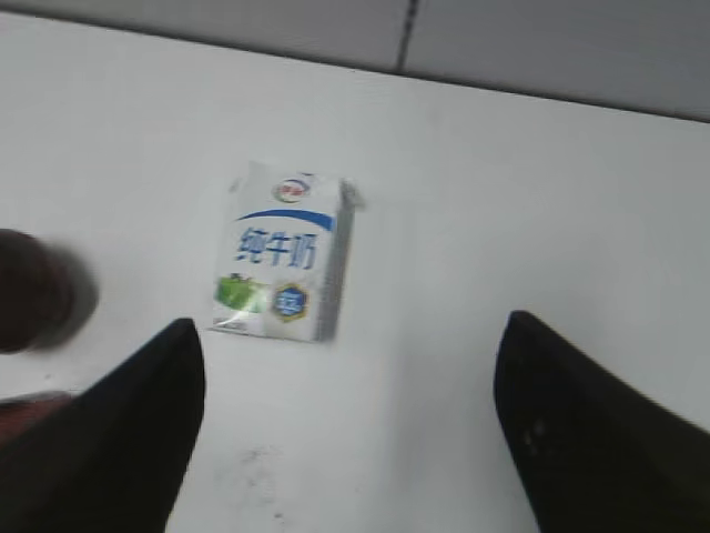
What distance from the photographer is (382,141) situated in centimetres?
37.1

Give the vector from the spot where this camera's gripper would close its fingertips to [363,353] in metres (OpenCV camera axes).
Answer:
(0.005, 0.044, 0.229)

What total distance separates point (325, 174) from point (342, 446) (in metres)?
0.170

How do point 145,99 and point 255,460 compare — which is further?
point 145,99

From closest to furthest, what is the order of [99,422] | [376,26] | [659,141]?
1. [99,422]
2. [376,26]
3. [659,141]

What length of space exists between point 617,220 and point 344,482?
0.244 metres

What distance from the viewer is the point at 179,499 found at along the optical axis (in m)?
0.339

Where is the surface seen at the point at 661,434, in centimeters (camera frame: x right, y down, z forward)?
(4.1, 2.5, 7.4)

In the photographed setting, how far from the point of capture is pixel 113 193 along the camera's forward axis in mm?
366

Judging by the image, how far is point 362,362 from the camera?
350mm

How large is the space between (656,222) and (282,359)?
26.0 cm

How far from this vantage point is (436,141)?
1.215 ft

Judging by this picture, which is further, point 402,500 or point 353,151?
point 353,151

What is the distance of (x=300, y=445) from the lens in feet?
1.125

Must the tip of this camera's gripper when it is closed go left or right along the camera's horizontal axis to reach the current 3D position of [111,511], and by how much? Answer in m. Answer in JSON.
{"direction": "left", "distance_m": 0.034}

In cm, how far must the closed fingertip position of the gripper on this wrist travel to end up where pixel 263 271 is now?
20.1

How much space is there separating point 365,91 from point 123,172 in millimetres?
172

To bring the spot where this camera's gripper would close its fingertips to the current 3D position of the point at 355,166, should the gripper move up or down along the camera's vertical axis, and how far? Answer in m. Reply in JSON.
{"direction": "up", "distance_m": 0.080}

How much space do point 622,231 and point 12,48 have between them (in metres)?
0.434

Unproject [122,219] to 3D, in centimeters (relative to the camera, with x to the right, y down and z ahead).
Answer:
(-15.6, -1.8, 36.3)

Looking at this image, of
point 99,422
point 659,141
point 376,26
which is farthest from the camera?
point 659,141

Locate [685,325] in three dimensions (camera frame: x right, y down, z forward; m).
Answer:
(0.209, 0.051, 0.351)

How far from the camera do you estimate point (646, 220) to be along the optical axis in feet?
1.184

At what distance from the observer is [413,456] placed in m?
0.342

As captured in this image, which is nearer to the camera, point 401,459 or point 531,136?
point 401,459

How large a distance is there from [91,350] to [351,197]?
0.193m

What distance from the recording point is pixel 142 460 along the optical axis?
9.0 cm
